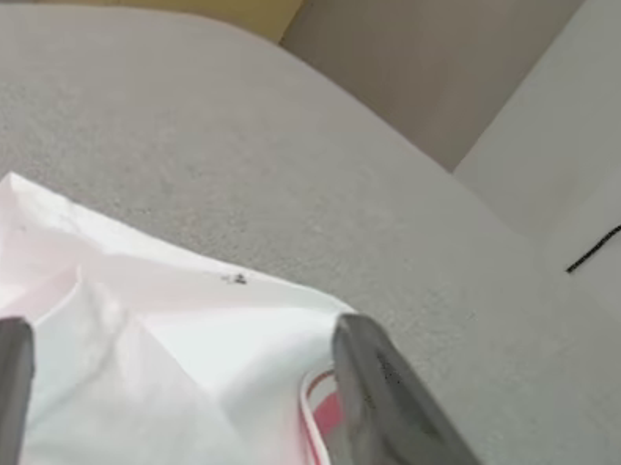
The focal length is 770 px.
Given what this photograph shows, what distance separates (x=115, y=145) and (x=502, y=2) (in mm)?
532

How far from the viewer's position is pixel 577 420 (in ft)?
1.242

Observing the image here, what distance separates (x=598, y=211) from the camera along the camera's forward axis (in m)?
1.026

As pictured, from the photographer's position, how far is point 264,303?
0.693 feet

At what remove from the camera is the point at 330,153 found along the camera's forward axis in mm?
454

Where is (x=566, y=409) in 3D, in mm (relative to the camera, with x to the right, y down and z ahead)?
(119, 84, 382)

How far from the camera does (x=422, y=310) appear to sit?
1.209 ft

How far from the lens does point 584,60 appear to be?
99.0cm

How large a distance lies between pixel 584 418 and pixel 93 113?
0.892 feet

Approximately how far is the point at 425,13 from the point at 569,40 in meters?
0.276

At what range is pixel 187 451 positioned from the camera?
0.518 feet

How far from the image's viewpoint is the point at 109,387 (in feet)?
0.491

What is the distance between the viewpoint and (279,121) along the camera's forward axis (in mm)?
456

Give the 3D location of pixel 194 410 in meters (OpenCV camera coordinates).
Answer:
(-0.025, 0.038, 0.161)

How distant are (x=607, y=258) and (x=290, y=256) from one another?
2.605ft

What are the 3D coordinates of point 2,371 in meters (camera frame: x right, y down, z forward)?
(-0.037, 0.017, 0.087)
